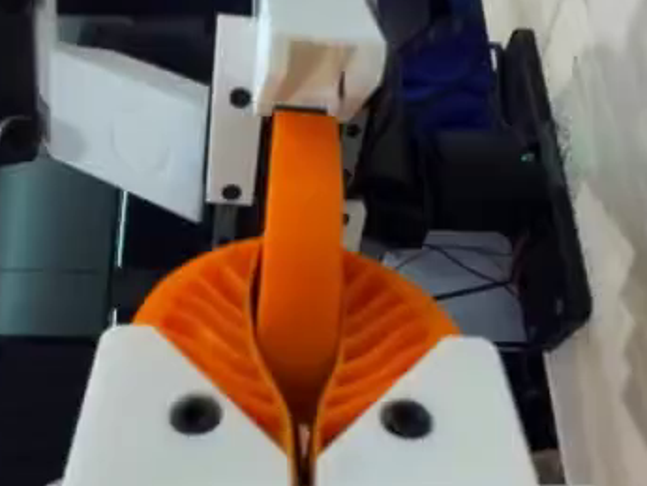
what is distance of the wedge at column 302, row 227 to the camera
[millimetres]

approximately 142 millimetres

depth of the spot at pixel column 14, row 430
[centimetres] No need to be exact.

approximately 205 centimetres

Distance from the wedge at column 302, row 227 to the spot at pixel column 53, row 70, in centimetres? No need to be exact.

approximately 20 centimetres

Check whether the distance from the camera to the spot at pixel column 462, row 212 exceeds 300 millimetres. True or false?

true

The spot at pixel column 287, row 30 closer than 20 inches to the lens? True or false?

true

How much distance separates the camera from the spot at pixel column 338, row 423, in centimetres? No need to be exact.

approximately 11 centimetres

